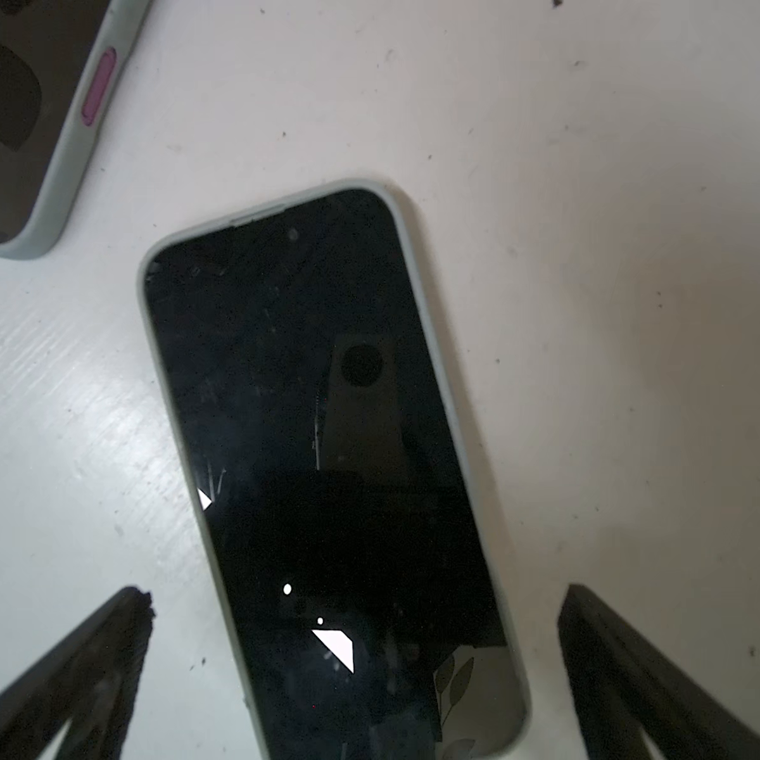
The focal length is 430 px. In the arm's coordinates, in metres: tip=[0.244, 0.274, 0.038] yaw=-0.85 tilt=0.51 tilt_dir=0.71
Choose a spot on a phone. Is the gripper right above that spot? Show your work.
Phone: pixel (321, 461)
Spot straight below the gripper: (346, 571)
Gap right in the picture ≈ -0.006 m
Gap up in the picture ≈ 0.028 m
Picture right, in the arm's axes = (cos(yaw), sin(yaw)) = (cos(-0.85), sin(-0.85)) = (0.660, -0.751)
Picture up, in the arm's axes = (-sin(yaw), cos(yaw)) = (0.751, 0.660)
Move = gap right · picture right + gap up · picture up = -0.006 · (0.660, -0.751) + 0.028 · (0.751, 0.660) = (0.017, 0.023) m
New position = tip + move = (0.244, 0.274) + (0.017, 0.023) = (0.261, 0.297) m
Distance to move = √(0.017² + 0.023²) = 0.029 m
Lined up (within 0.02 m)? 0.029 ≥ 0.02, so no
